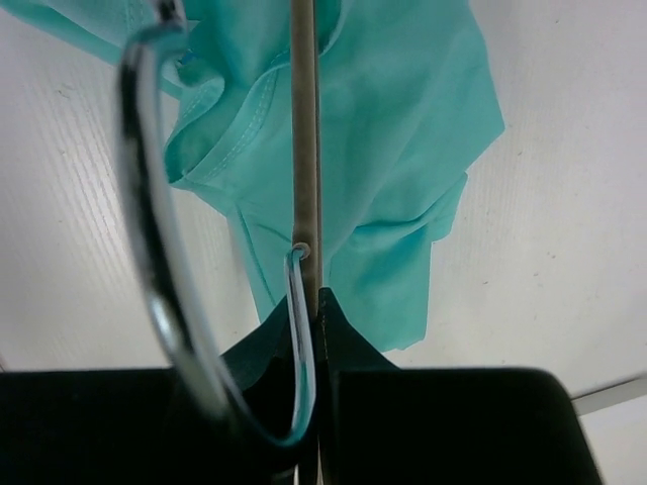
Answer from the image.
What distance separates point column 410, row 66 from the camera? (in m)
0.223
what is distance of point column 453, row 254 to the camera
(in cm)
29.6
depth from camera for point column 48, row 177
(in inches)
8.8
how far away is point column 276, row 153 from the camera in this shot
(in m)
0.224
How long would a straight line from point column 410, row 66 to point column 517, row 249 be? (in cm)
16.5
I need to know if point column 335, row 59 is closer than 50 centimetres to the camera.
yes
